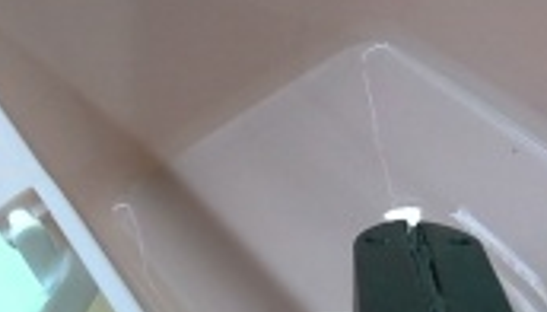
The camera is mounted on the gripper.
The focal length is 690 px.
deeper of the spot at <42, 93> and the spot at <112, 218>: the spot at <112, 218>
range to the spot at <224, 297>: 0.237 metres
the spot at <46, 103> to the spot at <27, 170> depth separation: 0.114 metres
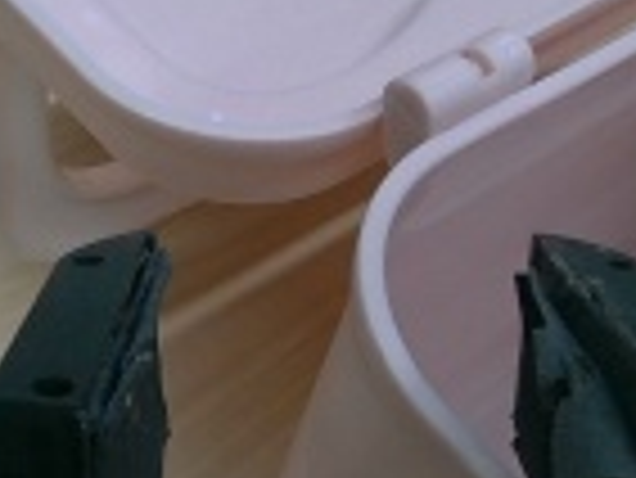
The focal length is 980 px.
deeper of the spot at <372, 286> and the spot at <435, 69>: the spot at <435, 69>
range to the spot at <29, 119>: 0.194 metres
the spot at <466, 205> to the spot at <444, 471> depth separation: 0.043 metres
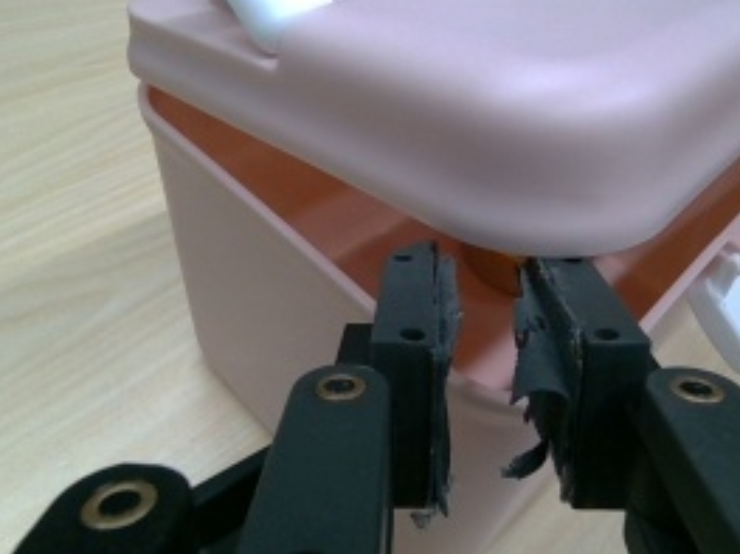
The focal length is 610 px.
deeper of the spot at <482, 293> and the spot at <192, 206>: the spot at <482, 293>
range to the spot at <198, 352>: 0.273 metres
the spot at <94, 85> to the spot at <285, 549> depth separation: 0.358 metres
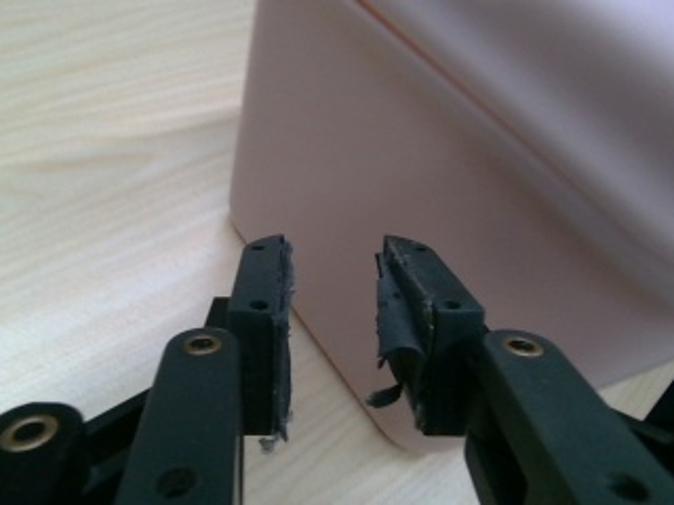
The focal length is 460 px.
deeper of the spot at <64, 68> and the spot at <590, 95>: the spot at <64, 68>
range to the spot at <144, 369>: 0.167 metres
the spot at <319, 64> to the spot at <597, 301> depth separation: 0.026 metres
